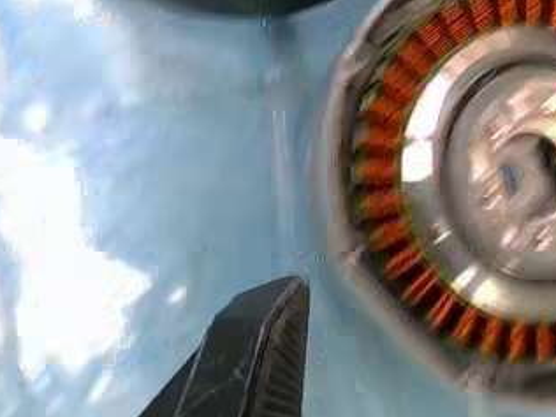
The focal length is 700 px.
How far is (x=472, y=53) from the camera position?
13.1 cm

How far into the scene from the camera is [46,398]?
141mm

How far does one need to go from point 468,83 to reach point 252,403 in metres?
0.085

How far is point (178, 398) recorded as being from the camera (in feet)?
0.242

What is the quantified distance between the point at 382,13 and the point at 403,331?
0.203ft

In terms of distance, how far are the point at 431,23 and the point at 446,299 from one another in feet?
0.178

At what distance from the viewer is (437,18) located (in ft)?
0.439

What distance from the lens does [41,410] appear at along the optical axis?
140 millimetres

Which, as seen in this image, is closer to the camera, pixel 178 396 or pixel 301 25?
pixel 178 396

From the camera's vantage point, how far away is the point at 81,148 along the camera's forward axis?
145 mm

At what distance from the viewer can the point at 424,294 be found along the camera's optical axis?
0.435 ft

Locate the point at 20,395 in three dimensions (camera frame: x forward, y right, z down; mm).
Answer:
(140, -49, 36)

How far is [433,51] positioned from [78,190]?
7.5cm

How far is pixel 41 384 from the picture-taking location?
0.461 feet

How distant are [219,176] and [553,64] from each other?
0.237ft

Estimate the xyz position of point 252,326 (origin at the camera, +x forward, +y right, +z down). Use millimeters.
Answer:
(82, -3, 14)

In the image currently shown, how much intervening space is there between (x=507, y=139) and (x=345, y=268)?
0.134 ft

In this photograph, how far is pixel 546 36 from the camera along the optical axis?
13.3 centimetres

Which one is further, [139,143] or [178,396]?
[139,143]

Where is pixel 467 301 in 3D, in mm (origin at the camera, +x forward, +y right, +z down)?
(132, 37, 18)
